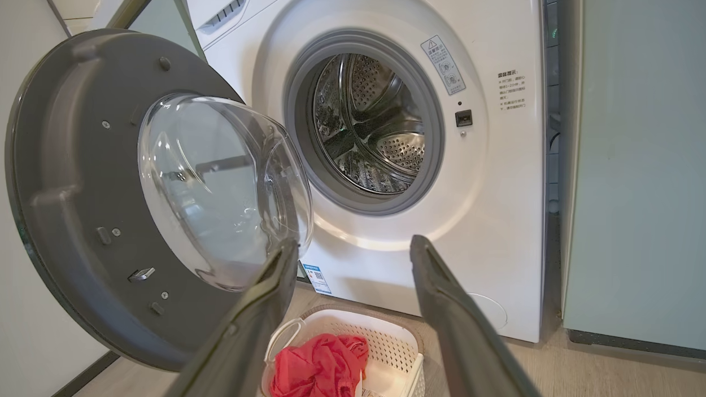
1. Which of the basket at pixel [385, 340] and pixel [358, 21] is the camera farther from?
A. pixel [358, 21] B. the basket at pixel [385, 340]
B.
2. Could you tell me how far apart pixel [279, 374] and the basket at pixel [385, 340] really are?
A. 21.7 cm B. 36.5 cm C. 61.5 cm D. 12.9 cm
A.
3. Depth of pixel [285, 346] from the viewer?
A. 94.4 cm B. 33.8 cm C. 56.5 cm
C.
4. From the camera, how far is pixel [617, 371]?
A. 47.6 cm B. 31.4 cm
A.
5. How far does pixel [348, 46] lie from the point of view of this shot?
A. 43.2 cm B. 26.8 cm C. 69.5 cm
A.
